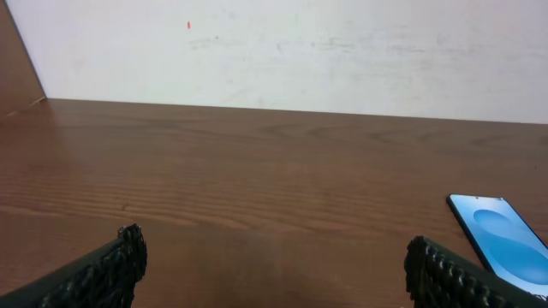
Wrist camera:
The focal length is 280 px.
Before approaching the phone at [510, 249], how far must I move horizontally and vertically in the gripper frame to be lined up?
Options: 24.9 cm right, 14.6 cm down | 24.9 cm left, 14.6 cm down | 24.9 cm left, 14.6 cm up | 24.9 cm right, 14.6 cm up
24.9 cm right, 14.6 cm down
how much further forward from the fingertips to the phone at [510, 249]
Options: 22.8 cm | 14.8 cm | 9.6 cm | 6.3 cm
14.8 cm
